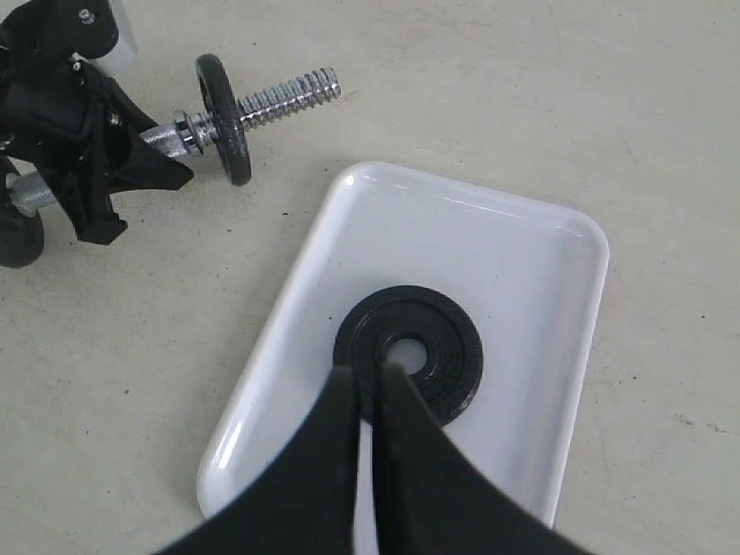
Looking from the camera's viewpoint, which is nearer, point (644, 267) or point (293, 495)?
point (293, 495)

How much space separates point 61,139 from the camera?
317 mm

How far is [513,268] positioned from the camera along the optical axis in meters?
0.39

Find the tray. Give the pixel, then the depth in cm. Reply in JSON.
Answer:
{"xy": [544, 265], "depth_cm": 38.8}

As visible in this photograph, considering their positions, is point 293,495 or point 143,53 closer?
point 293,495

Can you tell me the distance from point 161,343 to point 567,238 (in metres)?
0.29

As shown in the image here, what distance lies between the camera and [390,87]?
1.575 ft

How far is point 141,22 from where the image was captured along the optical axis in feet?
1.80

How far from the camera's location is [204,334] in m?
0.39

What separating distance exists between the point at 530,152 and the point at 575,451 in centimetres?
21.8

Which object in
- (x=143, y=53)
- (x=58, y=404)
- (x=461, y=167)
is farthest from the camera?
(x=143, y=53)

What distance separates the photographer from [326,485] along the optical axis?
0.243ft

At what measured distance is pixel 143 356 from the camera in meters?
0.39

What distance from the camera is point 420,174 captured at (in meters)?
0.43

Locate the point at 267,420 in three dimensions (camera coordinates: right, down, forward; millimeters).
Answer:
(-63, 104, 357)

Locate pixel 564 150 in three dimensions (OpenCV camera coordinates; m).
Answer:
(0.148, -0.078, 0.433)

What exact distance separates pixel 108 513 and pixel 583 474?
0.915ft

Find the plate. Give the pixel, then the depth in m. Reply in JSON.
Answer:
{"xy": [435, 347], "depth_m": 0.357}

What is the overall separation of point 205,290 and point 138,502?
139 mm
